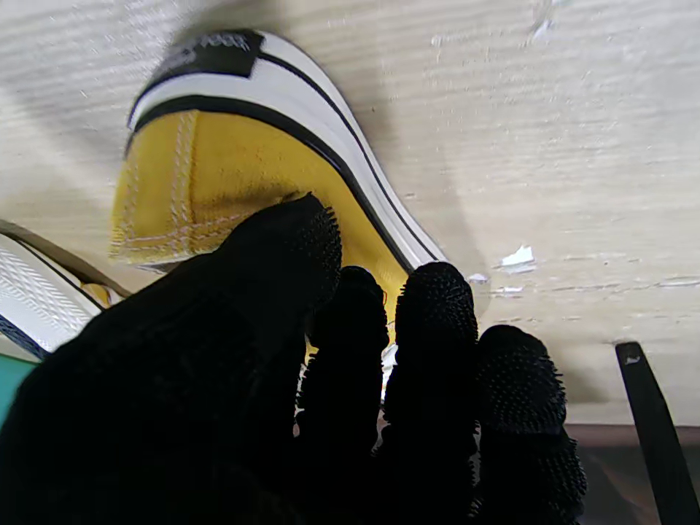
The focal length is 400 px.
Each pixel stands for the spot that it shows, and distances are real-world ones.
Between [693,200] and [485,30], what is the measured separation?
11.8cm

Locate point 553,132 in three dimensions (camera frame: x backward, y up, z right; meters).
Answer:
(-0.137, 0.042, 0.066)

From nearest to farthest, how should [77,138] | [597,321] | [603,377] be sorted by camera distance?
[77,138] < [597,321] < [603,377]

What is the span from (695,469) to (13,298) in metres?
0.675

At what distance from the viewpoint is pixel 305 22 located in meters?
0.106

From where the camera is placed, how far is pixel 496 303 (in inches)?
9.66

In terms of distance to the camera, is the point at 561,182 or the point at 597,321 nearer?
the point at 561,182

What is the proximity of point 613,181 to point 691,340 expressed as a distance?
19.7 centimetres

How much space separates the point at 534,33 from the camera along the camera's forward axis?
109mm

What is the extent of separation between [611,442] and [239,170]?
58.9cm

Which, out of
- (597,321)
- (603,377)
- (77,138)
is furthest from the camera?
(603,377)

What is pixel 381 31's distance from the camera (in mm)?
108

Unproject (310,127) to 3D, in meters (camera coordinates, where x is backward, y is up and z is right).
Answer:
(-0.110, 0.037, -0.011)

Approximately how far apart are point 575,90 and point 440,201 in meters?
0.059

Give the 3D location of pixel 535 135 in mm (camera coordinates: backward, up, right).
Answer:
(-138, 42, 61)

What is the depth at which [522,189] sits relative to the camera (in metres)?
0.161

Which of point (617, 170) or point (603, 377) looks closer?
point (617, 170)

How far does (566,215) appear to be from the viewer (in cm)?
17.4

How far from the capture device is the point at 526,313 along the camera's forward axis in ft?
0.839

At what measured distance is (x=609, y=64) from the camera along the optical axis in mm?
116

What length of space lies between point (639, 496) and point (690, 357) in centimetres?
27.5

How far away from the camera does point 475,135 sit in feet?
0.454

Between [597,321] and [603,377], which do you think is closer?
[597,321]
